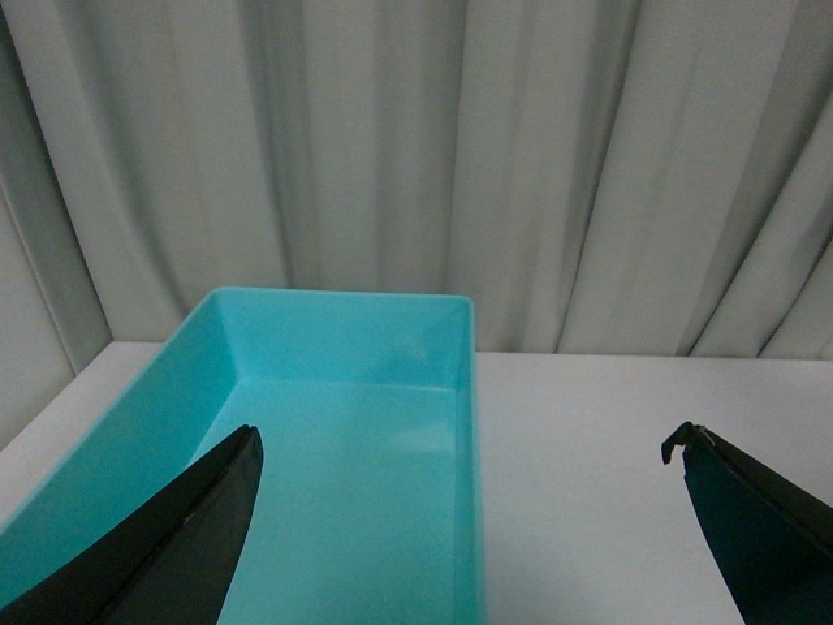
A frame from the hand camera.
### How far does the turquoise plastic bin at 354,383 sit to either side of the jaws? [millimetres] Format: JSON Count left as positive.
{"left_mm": 69}

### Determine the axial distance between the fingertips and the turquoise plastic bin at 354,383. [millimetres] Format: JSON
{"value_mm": 335}

